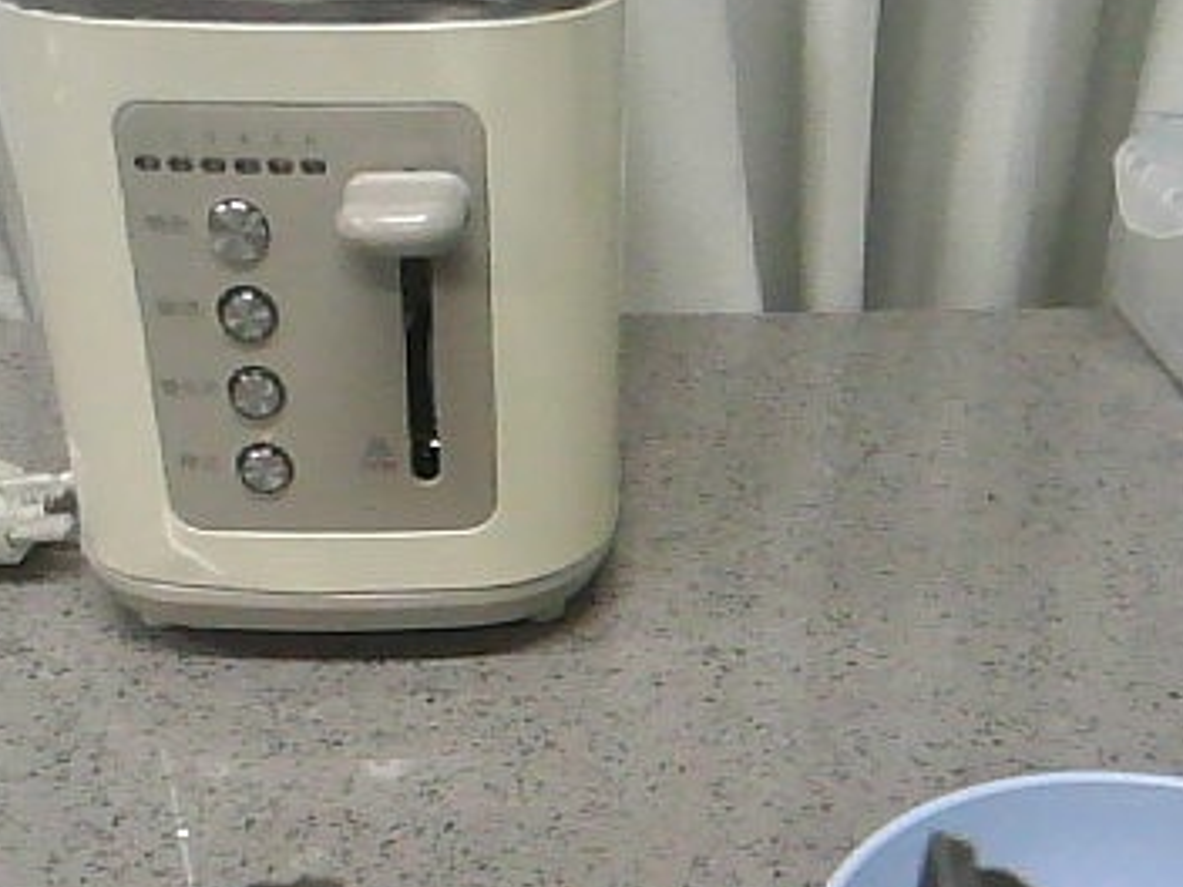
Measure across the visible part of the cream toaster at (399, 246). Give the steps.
True span ≈ 14.2 cm
Endpoints: (31, 246), (620, 246)
Span in the image = 620 - 31 = 589 px
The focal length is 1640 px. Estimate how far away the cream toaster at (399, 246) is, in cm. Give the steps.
Distance from the camera = focal length · true span / span in the image = 1640 · 14.2 / 589 = 39.5 cm
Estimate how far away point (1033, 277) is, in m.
0.704
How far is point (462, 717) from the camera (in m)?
0.433
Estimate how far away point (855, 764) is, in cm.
41.9
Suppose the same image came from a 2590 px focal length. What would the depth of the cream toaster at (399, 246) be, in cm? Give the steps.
Distance from the camera = focal length · true span / span in the image = 2590 · 14.2 / 589 = 62.4 cm
